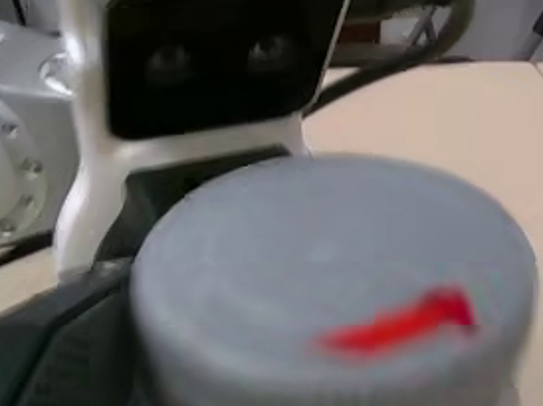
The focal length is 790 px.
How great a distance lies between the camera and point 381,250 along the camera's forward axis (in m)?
0.09

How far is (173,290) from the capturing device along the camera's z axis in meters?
0.09

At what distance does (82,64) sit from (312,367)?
82mm

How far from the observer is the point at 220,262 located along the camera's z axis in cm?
9.0

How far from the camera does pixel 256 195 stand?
0.10 metres

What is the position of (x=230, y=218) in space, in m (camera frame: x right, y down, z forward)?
(-0.005, 0.002, 0.097)

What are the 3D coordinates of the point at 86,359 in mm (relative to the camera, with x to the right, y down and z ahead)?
(-18, 15, 79)

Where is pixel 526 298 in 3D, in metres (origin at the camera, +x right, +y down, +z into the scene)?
(0.027, 0.010, 0.082)

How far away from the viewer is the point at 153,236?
0.10 m

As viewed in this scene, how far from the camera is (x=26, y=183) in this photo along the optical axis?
0.22m

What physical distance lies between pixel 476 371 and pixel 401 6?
0.10 m

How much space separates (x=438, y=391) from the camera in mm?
72

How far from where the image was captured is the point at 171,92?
0.459ft

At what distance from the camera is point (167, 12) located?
0.12 m
